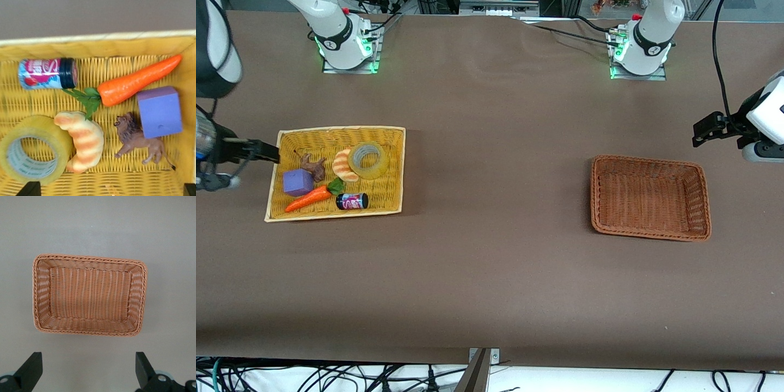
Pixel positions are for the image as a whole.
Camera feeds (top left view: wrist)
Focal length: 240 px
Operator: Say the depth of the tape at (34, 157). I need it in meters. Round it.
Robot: Roughly 0.45 m.
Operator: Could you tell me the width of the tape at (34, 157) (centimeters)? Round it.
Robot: Roughly 11 cm.
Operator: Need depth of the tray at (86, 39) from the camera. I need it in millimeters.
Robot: Roughly 322 mm.
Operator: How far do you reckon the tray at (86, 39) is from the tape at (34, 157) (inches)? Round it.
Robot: Roughly 10 in.
